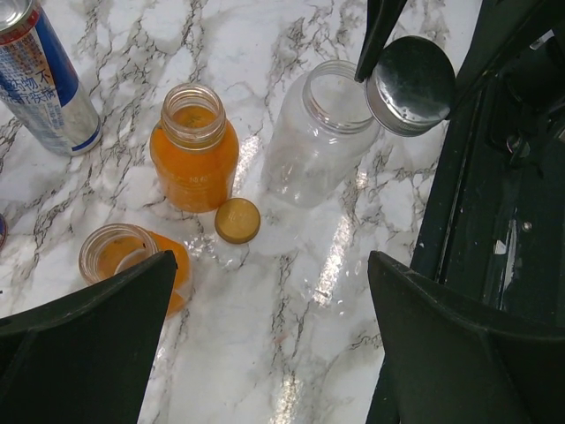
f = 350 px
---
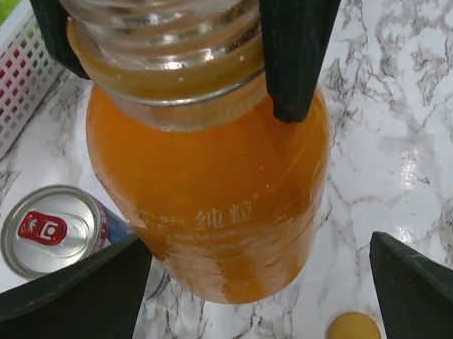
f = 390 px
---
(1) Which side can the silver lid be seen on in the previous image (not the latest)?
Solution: right
